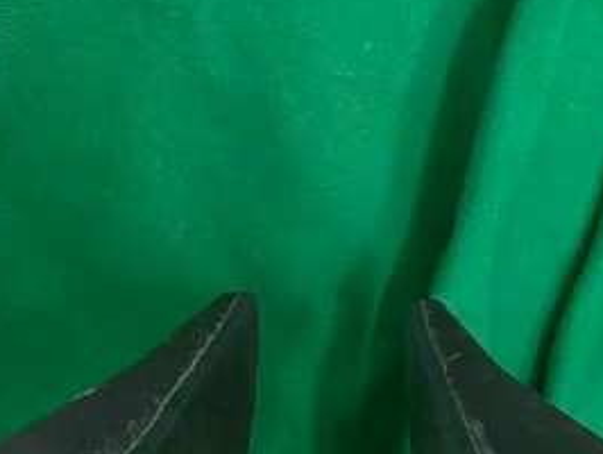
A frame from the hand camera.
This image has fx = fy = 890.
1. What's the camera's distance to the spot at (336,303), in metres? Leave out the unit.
0.172
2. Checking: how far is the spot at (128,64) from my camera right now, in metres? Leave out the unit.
0.149
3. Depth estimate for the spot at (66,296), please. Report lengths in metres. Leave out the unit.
0.149
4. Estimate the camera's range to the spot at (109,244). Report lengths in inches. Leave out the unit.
5.9
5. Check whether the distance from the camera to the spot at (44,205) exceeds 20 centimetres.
No
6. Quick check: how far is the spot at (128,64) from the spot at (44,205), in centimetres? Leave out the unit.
2.7
